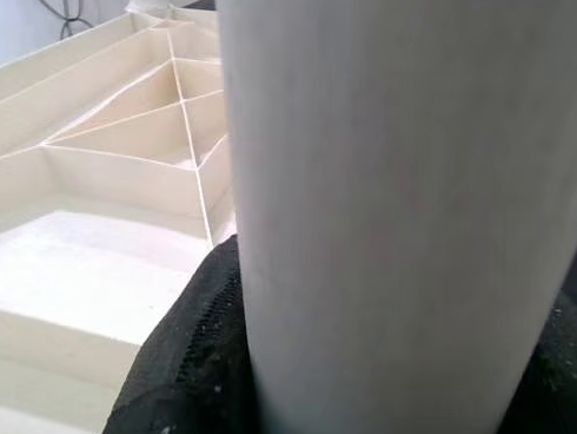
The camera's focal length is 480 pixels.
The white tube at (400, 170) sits 5 cm from the camera.
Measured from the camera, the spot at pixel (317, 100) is 5 cm away.
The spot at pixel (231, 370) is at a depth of 6 cm.
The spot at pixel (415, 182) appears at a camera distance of 5 cm.
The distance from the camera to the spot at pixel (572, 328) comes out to 6 cm.
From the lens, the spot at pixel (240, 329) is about 7 cm away.
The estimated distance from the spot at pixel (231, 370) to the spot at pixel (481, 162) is 4 cm.
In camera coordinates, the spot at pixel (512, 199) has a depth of 5 cm.
